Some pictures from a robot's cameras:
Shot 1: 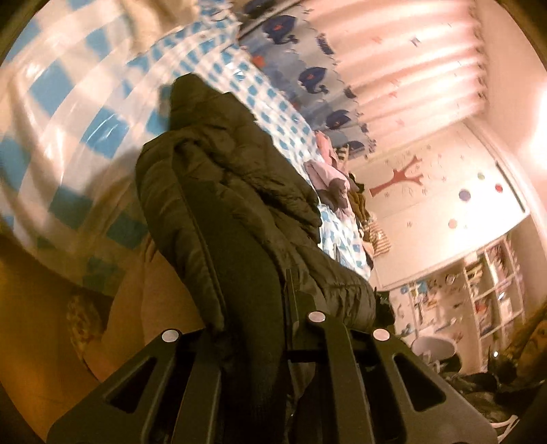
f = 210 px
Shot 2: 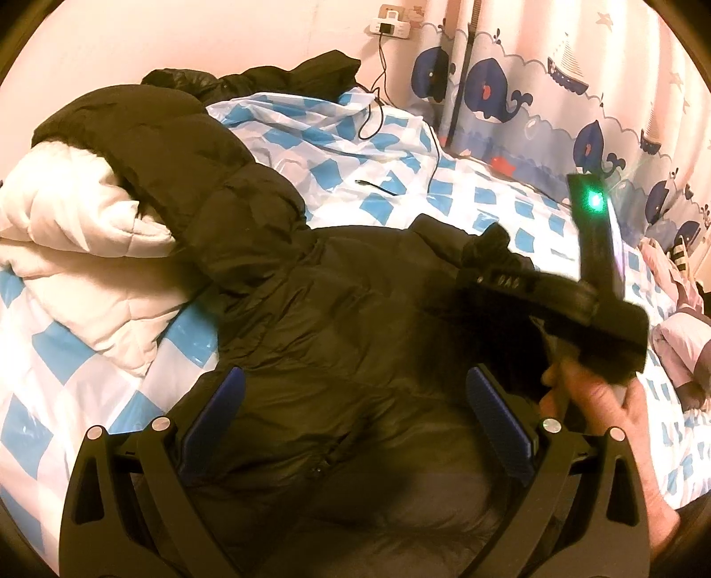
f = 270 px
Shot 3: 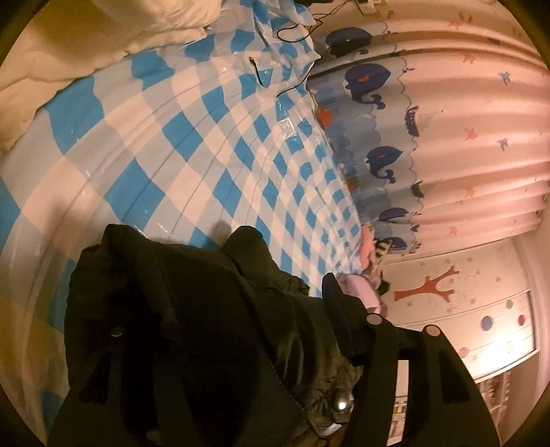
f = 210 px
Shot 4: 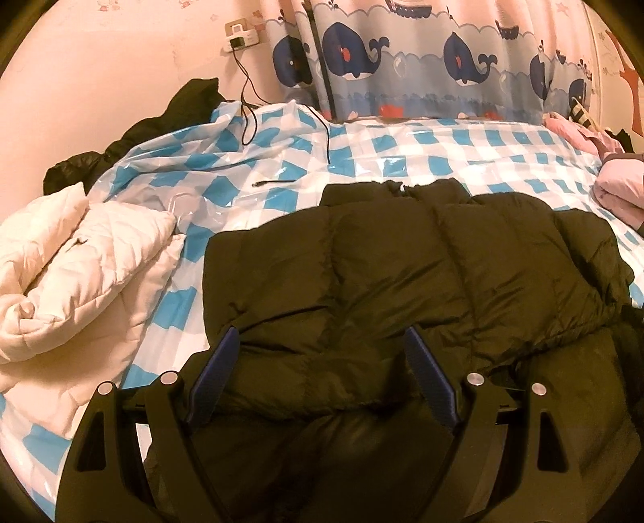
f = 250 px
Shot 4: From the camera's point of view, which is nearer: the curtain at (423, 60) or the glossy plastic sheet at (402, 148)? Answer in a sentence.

The glossy plastic sheet is the nearer one.

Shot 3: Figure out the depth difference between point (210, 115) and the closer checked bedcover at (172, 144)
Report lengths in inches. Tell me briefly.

Roughly 2.9 inches farther from the camera.

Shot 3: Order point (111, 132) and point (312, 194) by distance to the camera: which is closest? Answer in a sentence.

Point (111, 132) is closest.

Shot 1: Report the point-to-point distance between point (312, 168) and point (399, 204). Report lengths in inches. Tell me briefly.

Estimated: 46.5 inches.

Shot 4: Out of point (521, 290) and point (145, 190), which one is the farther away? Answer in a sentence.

Point (145, 190) is deeper.

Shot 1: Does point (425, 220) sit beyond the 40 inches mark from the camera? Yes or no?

Yes.

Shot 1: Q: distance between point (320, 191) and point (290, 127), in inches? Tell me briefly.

Close to 15.3 inches.

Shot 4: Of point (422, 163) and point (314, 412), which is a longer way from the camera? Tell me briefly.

Probably point (422, 163).

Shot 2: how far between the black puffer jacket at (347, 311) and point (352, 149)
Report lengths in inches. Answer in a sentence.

I get 15.2 inches.

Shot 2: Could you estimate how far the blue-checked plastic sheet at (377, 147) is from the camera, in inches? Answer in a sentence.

The blue-checked plastic sheet at (377, 147) sits about 20.1 inches away.

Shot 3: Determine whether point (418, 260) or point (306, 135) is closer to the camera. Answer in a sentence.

Point (306, 135) is nearer.

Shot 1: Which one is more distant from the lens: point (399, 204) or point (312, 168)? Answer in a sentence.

The more distant is point (399, 204).

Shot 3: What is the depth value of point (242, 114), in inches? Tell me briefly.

14.8 inches, roughly.

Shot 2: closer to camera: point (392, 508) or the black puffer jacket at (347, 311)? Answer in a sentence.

Point (392, 508) sits closer.

